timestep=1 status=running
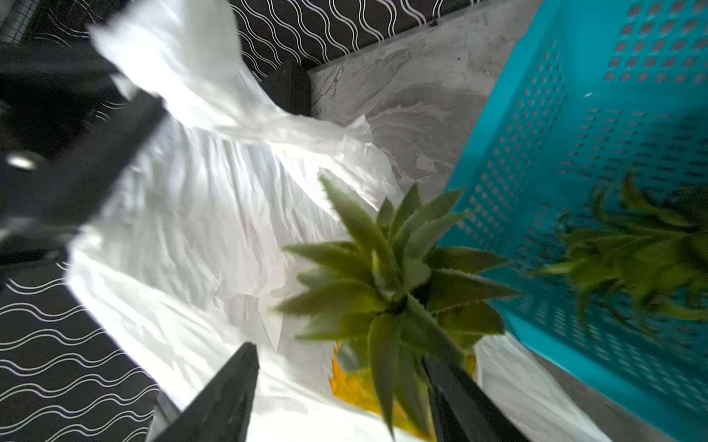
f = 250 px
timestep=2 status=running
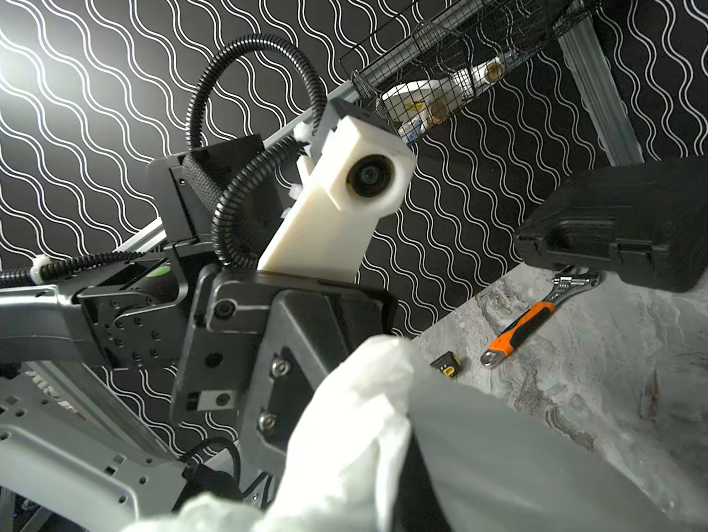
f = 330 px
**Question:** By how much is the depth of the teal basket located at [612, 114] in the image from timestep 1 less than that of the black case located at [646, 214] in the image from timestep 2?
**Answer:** 165 mm

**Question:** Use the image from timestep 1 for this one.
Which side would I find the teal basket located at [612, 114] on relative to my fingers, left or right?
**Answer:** right

